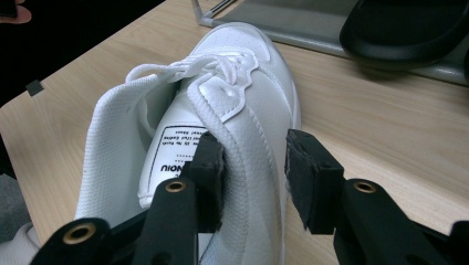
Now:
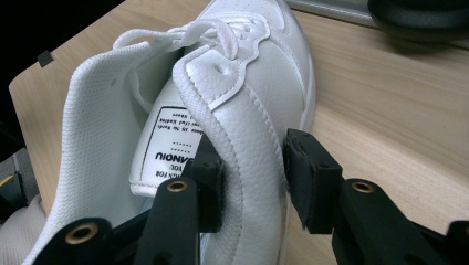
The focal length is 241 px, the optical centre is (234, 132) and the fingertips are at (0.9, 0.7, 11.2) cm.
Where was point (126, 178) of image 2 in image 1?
[135, 193]
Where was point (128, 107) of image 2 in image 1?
[136, 131]
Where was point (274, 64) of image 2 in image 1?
[265, 90]
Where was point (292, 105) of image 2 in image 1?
[282, 124]
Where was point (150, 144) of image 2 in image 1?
[156, 158]
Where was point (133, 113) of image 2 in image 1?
[139, 136]
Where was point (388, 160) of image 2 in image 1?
[368, 172]
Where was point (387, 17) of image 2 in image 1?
[357, 50]
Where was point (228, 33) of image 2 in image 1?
[228, 64]
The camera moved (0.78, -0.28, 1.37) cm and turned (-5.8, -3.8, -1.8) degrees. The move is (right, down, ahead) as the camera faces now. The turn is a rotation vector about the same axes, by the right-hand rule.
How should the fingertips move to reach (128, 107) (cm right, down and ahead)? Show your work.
Same point in image 1: (136, 131)
Lens distortion: small
Without the rotation = (136, 131) rotated by (5.8, 3.8, 1.8) degrees = (154, 104)
Shift in x = 154 - 128 = 26 px
Pixels from centre = 154 - 234 = -80 px
Depth = (focal length * move right - pixels from centre * move ahead) / shift = (241 * 0.78 - (-80) * 1.37) / 26 = (187.98 - (-109.6)) / 26 = 297.58 / 26 = 11.4 cm
Right of the camera = (x - centre x) * depth / focal length = (128 - 234) * 11.4 / 241 = -5.0 cm
Down from the camera = (y - centre y) * depth / focal length = (107 - 132) * 11.4 / 241 = -1.2 cm
Offset = (right, down, depth) - fingertips = (-5.0, -1.2, 11.4) - (0.9, 0.7, 11.2) = (-5.9, -1.9, 0.2) cm
Is that point where the fingertips would close? no
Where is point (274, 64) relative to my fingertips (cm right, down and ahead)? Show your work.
Same point in image 1: (265, 90)
Lens distortion: small
Without the rotation = (265, 90) rotated by (5.8, 3.8, 1.8) degrees = (284, 65)
Shift in x = 284 - 274 = 10 px
Pixels from centre = 284 - 234 = 50 px
Depth = (focal length * move right - pixels from centre * move ahead) / shift = (241 * 0.78 - 50 * 1.37) / 10 = (187.98 - 68.5) / 10 = 119.48 / 10 = 11.9 cm
Right of the camera = (x - centre x) * depth / focal length = (274 - 234) * 11.9 / 241 = 2.0 cm
Down from the camera = (y - centre y) * depth / focal length = (64 - 132) * 11.9 / 241 = -3.4 cm
Offset = (right, down, depth) - fingertips = (2.0, -3.4, 11.9) - (0.9, 0.7, 11.2) = (1.1, -4.1, 0.7) cm
Is that point where the fingertips would close? no
